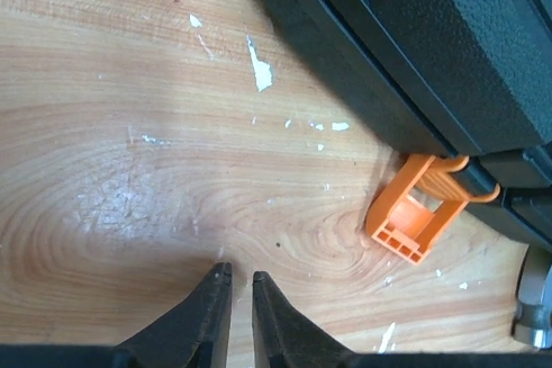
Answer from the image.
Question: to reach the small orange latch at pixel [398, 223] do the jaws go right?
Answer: Yes.

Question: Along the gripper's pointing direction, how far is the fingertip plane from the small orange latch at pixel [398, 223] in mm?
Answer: 45

